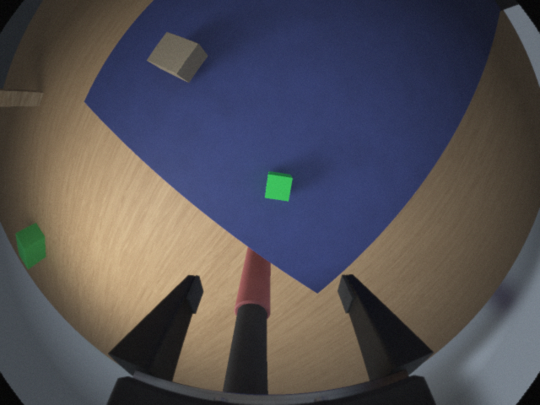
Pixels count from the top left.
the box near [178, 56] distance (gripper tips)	36.1 cm.
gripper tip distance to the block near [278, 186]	22.4 cm.
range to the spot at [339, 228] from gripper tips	30.8 cm.
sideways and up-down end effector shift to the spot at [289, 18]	Right by 3.9 cm, then up by 33.8 cm.
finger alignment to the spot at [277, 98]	Right by 1.2 cm, then up by 15.4 cm.
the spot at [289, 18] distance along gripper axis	28.6 cm.
